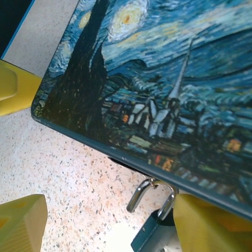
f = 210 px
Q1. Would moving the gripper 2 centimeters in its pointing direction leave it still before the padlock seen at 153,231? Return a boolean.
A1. false

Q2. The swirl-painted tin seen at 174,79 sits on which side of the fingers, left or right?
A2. To bring the tool in line with the swirl-painted tin seen at 174,79, nudge it right.

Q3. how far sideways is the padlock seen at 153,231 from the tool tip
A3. Measured left/right from the fingertips, the padlock seen at 153,231 sits 2.4 centimeters to the right.

